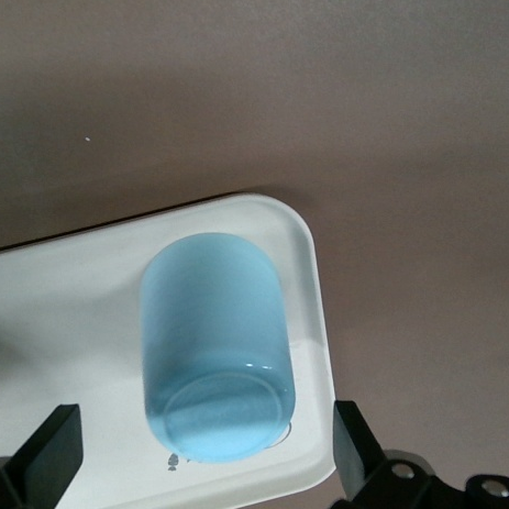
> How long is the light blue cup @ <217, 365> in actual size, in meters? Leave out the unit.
0.101
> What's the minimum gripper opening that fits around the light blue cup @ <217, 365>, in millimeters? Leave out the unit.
58
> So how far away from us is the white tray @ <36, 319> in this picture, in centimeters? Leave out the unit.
22.3
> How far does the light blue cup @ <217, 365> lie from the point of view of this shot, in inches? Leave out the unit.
5.7
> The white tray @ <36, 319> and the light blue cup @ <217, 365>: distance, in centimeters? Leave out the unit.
12.6
